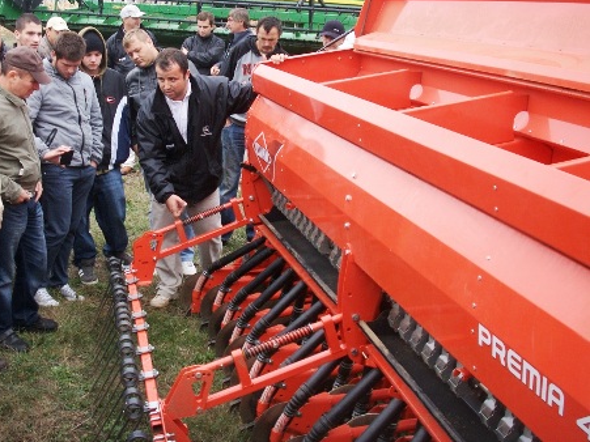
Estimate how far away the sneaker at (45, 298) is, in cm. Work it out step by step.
Edges: (35, 301), (58, 301)
Physical size parallel to the image plane ≈ 15.2 cm
Apparent size = 58 - 35 = 23 px
Focal length ≈ 770 px
Distance = focal length · physical size / apparent size = 770 · 15.2 / 23 = 508.9 cm
